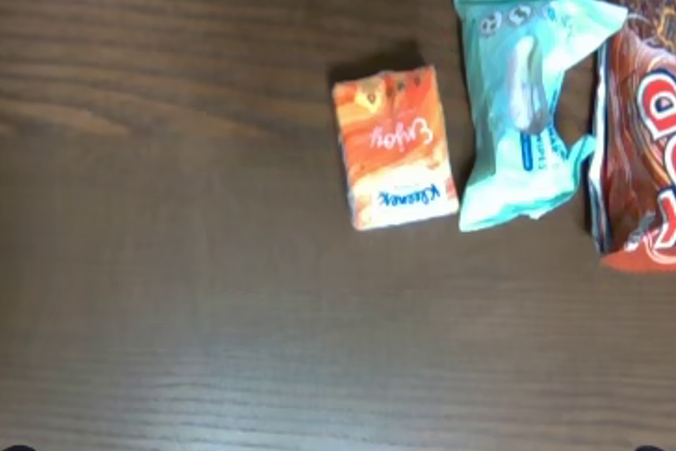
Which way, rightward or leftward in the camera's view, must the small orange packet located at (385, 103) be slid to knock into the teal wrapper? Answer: Rightward.
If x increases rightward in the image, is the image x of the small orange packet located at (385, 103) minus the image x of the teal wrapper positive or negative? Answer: Negative.
